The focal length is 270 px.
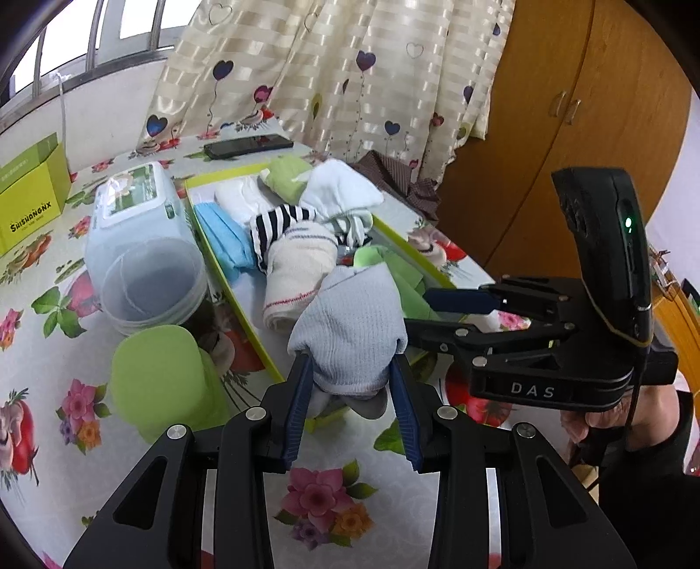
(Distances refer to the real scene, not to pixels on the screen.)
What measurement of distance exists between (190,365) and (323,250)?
0.11 meters

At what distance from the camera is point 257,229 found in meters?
0.19

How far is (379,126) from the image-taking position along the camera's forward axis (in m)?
0.69

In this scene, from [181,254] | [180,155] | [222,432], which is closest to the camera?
[222,432]

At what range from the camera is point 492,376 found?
10.0cm

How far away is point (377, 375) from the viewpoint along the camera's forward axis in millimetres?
115

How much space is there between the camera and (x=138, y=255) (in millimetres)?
130

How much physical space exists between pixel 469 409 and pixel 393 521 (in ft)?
0.33

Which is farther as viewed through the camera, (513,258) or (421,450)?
(513,258)

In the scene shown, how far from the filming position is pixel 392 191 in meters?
0.62

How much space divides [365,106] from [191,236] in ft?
2.28

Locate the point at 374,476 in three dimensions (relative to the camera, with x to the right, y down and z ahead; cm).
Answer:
(1.6, 10.9, 13.3)

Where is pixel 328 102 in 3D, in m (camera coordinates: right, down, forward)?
(-0.044, -0.443, 0.508)

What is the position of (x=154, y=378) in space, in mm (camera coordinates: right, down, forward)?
(-82, 36, 88)

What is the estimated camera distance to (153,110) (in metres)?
0.33

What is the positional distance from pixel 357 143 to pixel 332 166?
0.62 m

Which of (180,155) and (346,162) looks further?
(346,162)

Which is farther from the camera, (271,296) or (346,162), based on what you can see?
(346,162)

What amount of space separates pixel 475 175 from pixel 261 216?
2.957ft

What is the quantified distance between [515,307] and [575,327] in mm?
66

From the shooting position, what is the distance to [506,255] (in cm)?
85.7

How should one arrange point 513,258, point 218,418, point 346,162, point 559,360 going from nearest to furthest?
point 559,360 < point 218,418 < point 346,162 < point 513,258

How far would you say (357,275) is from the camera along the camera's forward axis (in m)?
0.14
